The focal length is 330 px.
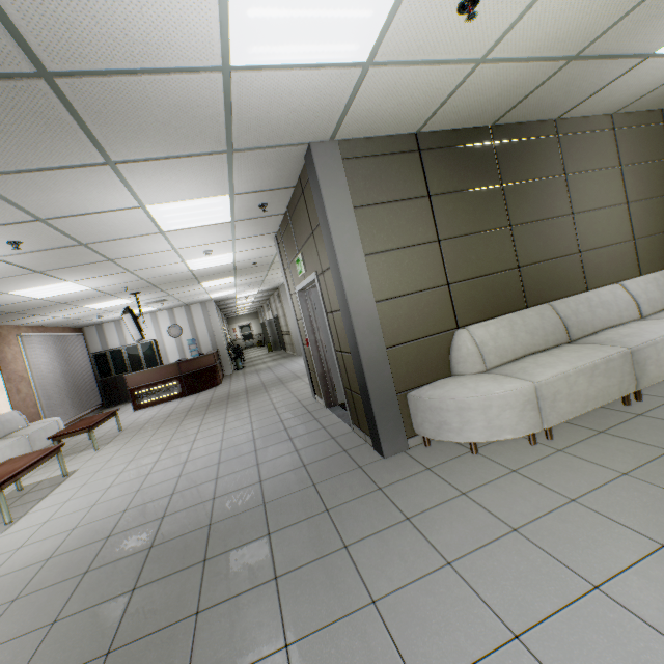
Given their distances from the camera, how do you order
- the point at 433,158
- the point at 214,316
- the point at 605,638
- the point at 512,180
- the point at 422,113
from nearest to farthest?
the point at 605,638 < the point at 422,113 < the point at 433,158 < the point at 512,180 < the point at 214,316

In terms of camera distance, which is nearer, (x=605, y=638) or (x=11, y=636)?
(x=605, y=638)

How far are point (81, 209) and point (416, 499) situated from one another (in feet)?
14.2

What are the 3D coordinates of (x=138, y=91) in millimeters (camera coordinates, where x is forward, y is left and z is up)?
(2139, 1246, 1547)

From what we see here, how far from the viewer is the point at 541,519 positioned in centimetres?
215

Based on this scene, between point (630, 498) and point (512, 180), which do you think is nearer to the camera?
point (630, 498)

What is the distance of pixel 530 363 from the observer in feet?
11.1

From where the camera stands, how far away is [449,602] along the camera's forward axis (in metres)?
1.74

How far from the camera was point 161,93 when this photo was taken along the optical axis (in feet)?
7.22

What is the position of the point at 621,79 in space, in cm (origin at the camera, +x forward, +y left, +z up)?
(352, -308, 268)

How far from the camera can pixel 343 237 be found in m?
3.36

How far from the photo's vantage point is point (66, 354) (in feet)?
36.5

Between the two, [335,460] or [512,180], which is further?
[512,180]

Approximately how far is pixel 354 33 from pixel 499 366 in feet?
10.5

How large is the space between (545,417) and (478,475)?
0.84m

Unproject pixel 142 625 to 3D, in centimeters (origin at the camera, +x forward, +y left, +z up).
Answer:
(208, 118, -183)

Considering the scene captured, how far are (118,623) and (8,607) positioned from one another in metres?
1.21

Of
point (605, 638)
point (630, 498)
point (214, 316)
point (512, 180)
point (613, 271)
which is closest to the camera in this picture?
point (605, 638)

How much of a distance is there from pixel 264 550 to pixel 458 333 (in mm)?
2765

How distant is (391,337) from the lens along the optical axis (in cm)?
353

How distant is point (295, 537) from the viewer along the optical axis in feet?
8.39

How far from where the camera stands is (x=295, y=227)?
4801mm

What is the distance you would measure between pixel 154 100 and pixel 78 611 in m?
3.57
